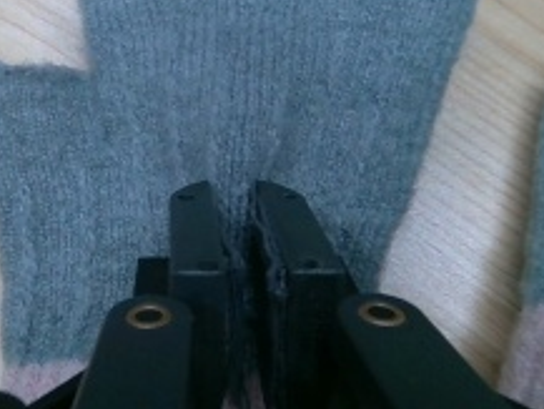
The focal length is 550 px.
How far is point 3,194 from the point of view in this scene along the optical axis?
10.6 cm

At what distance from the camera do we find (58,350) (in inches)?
3.93

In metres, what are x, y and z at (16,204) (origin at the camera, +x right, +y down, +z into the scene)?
(-0.053, 0.000, 0.106)

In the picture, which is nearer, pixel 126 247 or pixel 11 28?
pixel 126 247

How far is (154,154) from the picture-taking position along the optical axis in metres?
0.11

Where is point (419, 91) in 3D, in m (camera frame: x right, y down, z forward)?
(0.031, -0.024, 0.123)

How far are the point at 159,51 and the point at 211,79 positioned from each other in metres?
0.01

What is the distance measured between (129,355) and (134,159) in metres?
0.06

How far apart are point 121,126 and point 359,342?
72 millimetres

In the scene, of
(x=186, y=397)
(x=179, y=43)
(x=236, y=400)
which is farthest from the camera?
(x=179, y=43)

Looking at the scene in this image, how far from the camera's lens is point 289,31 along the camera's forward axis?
0.408 ft

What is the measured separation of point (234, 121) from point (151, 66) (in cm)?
2.3

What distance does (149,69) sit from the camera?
11.8cm

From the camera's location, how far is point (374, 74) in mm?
122

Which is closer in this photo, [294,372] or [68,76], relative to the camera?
[294,372]

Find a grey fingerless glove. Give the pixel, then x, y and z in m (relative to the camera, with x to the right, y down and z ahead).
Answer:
(159, 124), at (-0.024, -0.017, 0.115)

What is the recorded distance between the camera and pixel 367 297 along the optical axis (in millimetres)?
75

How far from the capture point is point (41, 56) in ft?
0.46
